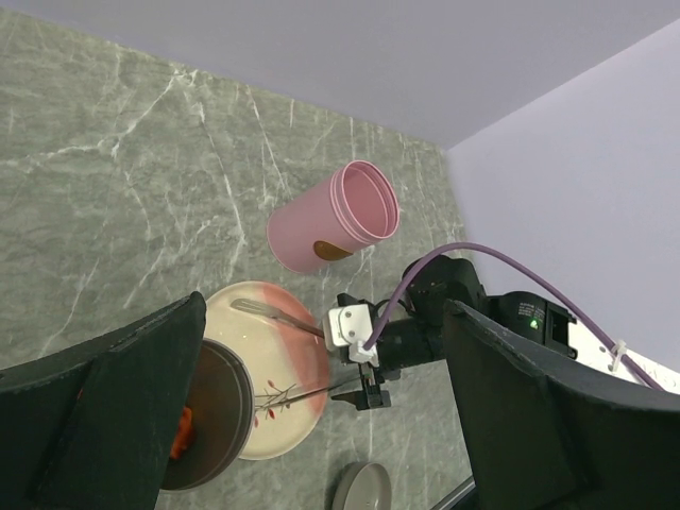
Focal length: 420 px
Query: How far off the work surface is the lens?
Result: about 0.455 m
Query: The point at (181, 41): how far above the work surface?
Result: about 0.034 m
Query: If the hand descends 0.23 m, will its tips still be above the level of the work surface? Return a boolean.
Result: true
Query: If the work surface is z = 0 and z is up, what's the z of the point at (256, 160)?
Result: about 0.000 m
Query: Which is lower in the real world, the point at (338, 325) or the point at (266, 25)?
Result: the point at (266, 25)
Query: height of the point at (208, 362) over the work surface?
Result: about 0.138 m
